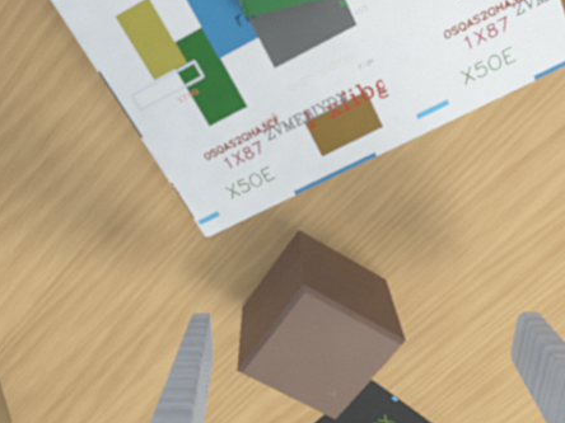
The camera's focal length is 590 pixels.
For this image, determine the depth of the cube at pixel column 318, row 327. (in metres) Number only.
Answer: 0.170
Estimate depth: point column 216, row 134. (in metres) Number only.
Answer: 0.157
I want to know how far point column 153, row 81 is from the camera. (in metres) Number only.
Answer: 0.151
Determine whether point column 195, row 98 or point column 219, row 409 is closer to the camera.
Answer: point column 195, row 98
